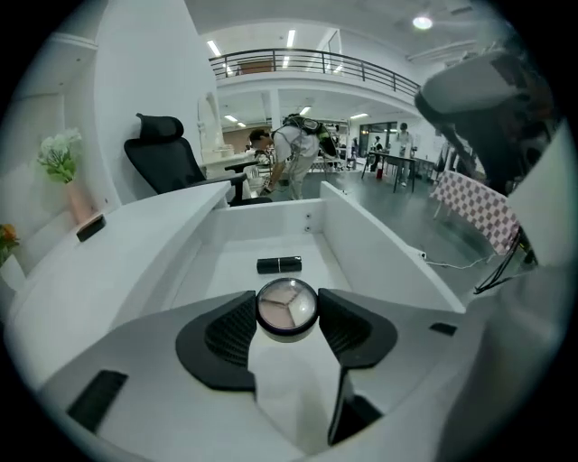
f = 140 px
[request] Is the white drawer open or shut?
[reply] Open
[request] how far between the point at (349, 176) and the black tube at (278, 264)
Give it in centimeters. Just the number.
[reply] 401.4
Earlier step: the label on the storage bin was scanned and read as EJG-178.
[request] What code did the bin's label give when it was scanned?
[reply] EJG-178
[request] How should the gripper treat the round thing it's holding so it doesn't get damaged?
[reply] Grip gently and don't drop it
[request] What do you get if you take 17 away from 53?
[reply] 36
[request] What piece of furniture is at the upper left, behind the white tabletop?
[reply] A black office chair
